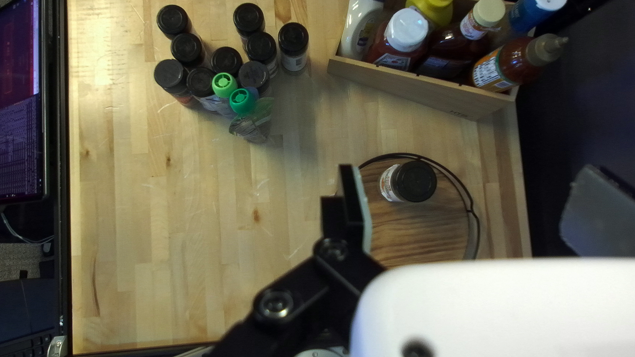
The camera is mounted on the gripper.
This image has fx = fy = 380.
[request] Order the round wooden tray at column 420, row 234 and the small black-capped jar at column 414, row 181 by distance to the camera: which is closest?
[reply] small black-capped jar
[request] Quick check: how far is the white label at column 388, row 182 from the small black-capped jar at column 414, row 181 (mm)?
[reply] 54
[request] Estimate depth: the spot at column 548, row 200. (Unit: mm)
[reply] 826
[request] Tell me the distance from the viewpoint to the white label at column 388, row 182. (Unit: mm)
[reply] 539
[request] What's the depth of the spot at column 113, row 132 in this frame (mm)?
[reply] 634
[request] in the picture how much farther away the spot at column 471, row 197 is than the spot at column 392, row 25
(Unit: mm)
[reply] 148
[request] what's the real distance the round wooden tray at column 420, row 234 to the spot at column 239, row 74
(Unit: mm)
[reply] 373
